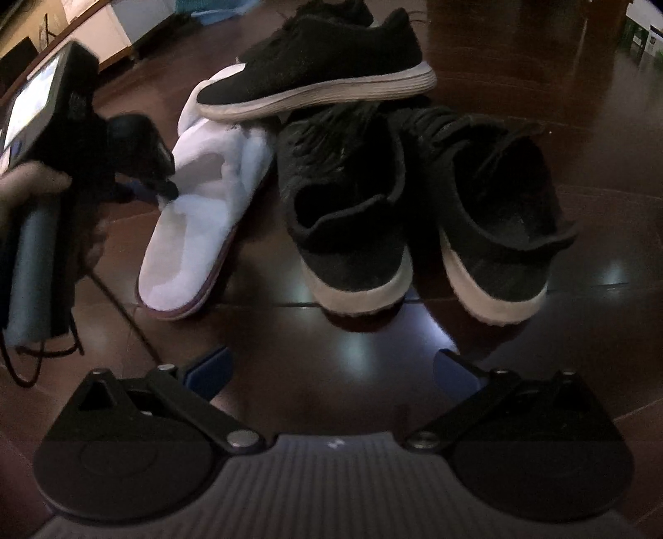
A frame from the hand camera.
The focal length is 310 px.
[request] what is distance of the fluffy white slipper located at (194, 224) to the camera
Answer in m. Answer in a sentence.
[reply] Relative to the camera, the fluffy white slipper located at (194, 224) sits at a depth of 0.260m.
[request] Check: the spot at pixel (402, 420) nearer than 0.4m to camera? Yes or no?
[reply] Yes.
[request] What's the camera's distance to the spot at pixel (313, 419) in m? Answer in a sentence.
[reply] The distance between the lens and the spot at pixel (313, 419) is 0.200m.
